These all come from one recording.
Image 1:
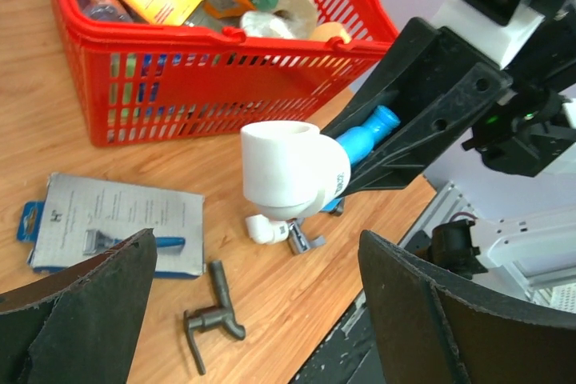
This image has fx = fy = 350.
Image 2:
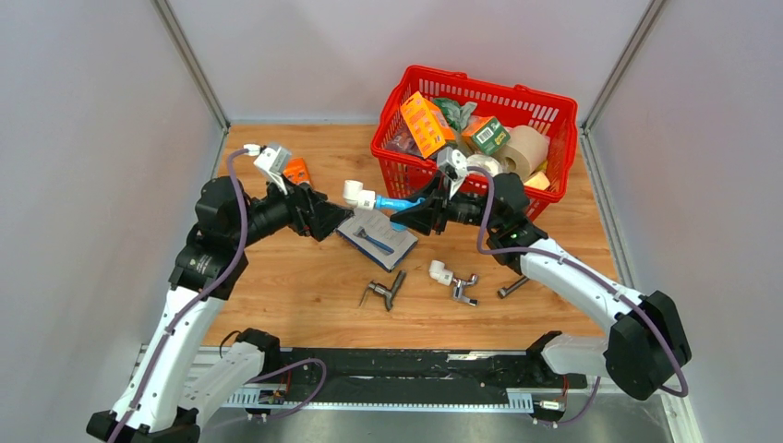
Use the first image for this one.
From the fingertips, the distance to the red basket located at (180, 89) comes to 0.309 meters.
